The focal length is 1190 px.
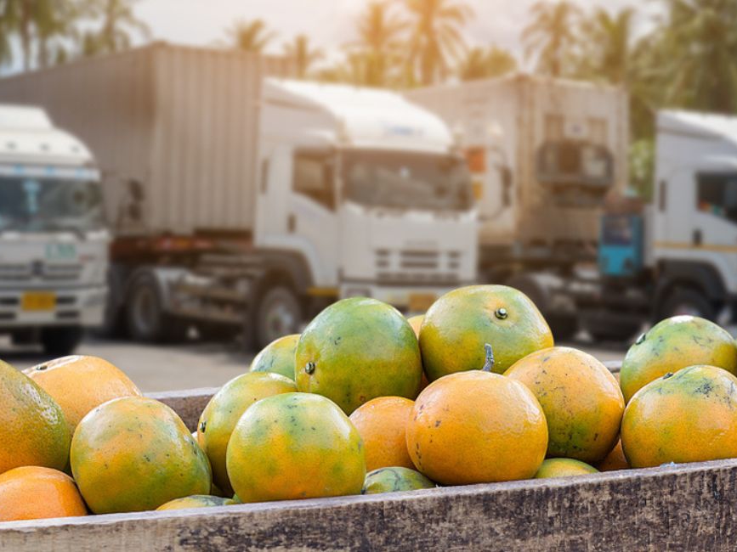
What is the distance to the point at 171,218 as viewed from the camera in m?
16.3

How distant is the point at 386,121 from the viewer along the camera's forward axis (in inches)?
523

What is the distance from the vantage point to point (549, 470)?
2.40 m

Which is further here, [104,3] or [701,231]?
[104,3]

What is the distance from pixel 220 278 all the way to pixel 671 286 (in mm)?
5995

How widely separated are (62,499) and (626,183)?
15.6 meters

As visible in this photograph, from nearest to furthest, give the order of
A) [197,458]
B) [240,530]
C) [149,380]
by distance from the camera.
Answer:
[240,530]
[197,458]
[149,380]

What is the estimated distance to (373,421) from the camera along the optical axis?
2.55 meters

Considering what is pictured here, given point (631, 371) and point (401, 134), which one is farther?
point (401, 134)

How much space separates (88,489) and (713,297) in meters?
13.6

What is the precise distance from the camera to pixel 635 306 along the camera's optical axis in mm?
16377

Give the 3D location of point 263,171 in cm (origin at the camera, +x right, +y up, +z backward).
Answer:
(-124, 123, -1404)

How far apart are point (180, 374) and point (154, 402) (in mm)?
10658

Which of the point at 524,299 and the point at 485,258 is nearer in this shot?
the point at 524,299

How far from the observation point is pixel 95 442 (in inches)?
92.3

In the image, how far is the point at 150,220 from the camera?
52.9 feet

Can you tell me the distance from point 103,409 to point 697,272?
44.8 ft

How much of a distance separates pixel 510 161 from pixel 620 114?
2.13 m

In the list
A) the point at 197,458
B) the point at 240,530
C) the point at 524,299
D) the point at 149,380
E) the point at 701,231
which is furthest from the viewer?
the point at 701,231

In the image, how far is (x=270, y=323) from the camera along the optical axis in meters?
14.7

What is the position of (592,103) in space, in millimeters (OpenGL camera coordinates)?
(3121, 2415, -16608)

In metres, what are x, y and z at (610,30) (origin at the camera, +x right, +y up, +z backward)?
(9.65, 9.80, -47.36)

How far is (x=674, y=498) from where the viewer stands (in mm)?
2215
